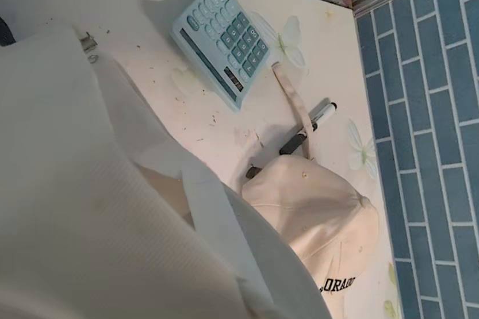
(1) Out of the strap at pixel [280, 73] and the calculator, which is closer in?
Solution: The calculator
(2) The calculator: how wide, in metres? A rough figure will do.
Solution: 0.12 m
